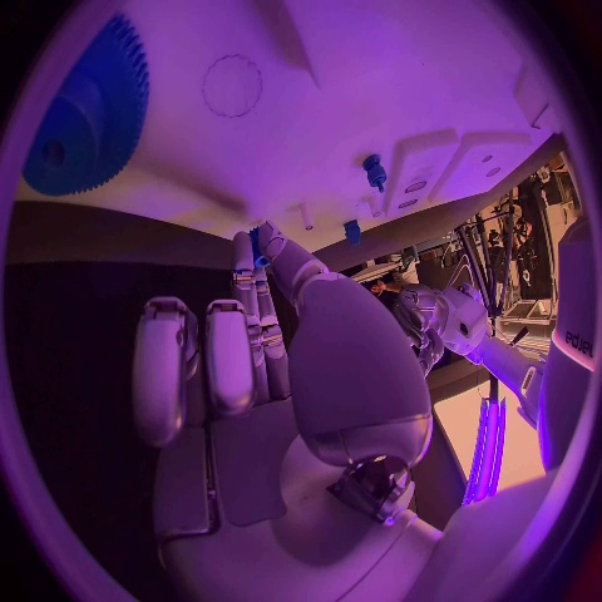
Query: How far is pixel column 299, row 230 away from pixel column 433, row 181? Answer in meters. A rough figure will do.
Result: ~0.16 m
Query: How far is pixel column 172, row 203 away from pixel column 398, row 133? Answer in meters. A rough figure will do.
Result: ~0.15 m
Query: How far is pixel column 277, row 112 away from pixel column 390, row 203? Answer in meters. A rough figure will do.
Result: ~0.16 m
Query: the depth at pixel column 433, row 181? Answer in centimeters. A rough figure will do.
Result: ~12 cm
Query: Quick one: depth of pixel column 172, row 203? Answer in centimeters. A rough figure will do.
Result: ~8 cm
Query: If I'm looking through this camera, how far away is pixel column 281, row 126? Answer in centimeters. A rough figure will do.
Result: ~6 cm
